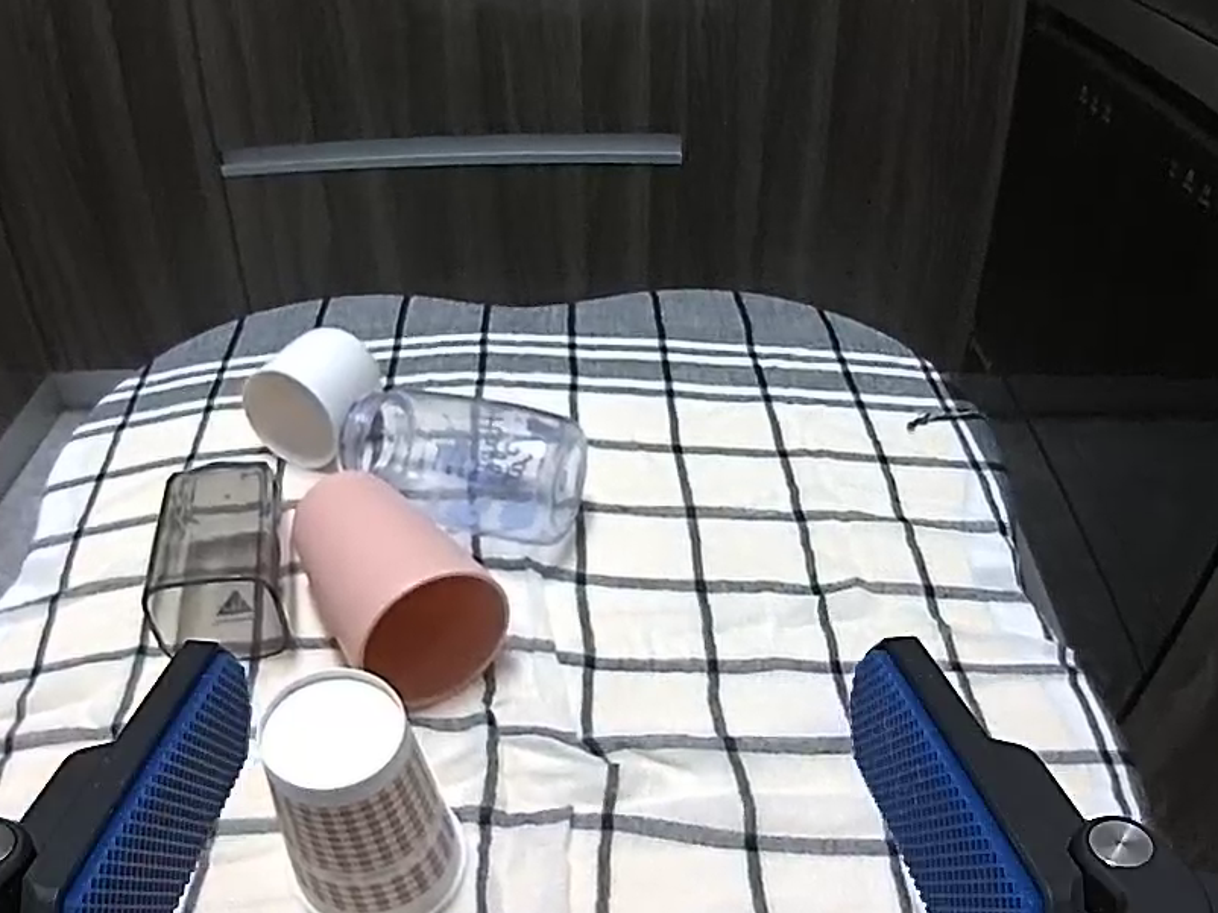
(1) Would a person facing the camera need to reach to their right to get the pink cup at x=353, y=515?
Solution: yes
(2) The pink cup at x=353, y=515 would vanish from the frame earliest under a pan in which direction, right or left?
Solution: right
